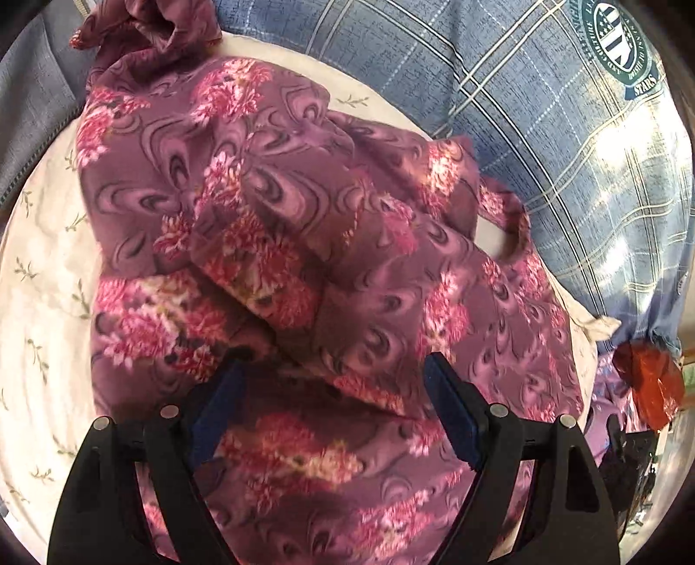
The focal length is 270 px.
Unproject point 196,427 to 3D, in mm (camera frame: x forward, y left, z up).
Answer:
(63, 42, -42)

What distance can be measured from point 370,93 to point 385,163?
0.316 feet

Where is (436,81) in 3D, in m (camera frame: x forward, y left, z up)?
(0.170, -0.085, 0.176)

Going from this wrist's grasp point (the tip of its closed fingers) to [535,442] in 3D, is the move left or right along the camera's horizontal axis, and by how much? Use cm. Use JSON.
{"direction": "right", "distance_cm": 6.1}

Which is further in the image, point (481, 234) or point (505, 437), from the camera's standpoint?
point (481, 234)

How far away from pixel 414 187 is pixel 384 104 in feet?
0.34

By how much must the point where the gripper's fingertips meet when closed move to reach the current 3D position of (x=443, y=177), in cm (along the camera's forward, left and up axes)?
(2.5, -6.9, 10.5)

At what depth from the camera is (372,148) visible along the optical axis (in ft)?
0.48

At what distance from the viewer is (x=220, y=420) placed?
0.255 feet

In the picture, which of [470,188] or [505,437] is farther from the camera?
[470,188]

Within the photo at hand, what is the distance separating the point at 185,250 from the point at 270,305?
0.04m

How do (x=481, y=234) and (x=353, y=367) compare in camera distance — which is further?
(x=481, y=234)

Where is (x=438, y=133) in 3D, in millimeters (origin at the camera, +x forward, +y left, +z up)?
(208, -94, 142)

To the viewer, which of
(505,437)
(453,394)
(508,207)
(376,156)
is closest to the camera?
(505,437)

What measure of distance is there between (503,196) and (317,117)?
0.611 ft

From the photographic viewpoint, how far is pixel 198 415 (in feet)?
0.22

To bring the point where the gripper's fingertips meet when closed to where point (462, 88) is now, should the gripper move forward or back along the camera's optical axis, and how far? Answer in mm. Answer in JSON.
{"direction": "forward", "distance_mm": 35}

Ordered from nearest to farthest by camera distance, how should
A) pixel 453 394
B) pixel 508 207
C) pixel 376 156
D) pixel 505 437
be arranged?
pixel 505 437, pixel 453 394, pixel 376 156, pixel 508 207

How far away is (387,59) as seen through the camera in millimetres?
165

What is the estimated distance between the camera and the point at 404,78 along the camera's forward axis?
177 mm

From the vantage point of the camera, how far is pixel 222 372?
0.282 ft

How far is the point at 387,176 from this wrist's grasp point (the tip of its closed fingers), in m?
0.11

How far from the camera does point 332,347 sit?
0.344 feet

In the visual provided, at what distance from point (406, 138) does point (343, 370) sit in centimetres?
14.4

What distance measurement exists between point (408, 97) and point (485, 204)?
121mm

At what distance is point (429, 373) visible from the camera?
10.3 cm

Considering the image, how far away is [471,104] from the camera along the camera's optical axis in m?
0.17
